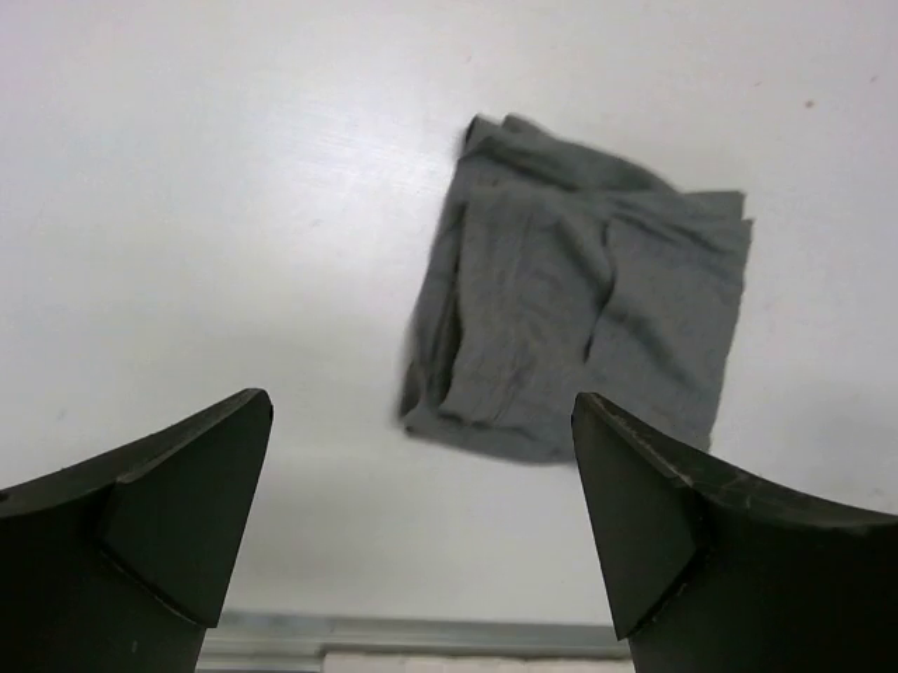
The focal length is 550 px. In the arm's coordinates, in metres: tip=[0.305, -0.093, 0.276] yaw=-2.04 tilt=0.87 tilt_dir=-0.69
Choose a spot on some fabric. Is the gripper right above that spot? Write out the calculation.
Fabric: at (581, 276)
Where the gripper would land: (345, 347)
Error right in the image ~ 0.184 m
Error up in the image ~ 0.054 m
Image right, in the arm's axes = (cos(yaw), sin(yaw)) = (cos(-2.04), sin(-2.04)) = (-0.452, -0.892)
Image up, in the arm's axes = (-sin(yaw), cos(yaw)) = (0.892, -0.452)
Move = error right * image right + error up * image up = 0.184 * (-0.452, -0.892) + 0.054 * (0.892, -0.452) = (-0.035, -0.189) m
Target = tip + move = (0.305, -0.093) + (-0.035, -0.189) = (0.270, -0.282) m
Distance to move = sqrt((-0.035)**2 + (-0.189)**2) = 0.192 m
Lined up (within 0.02 m)? 0.192 >= 0.02, so no
